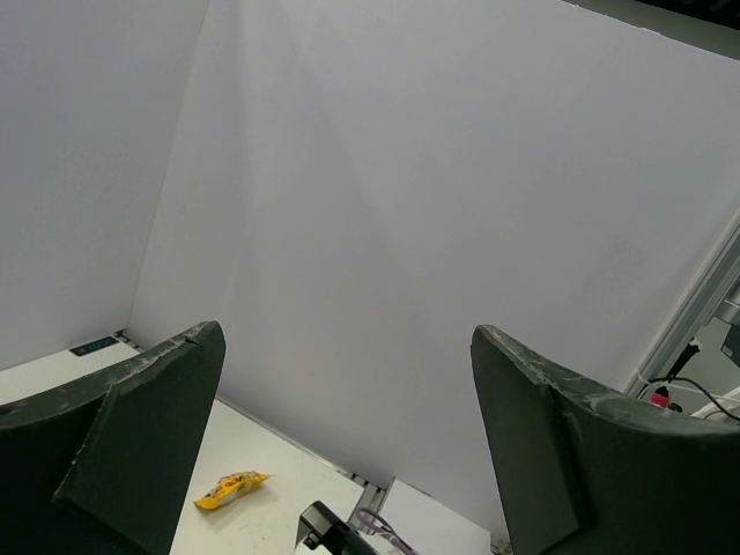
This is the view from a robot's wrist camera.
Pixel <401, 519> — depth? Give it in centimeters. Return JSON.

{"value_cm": 87.5}

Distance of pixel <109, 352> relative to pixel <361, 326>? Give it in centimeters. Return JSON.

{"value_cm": 58.4}

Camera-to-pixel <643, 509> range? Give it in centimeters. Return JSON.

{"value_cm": 6.1}

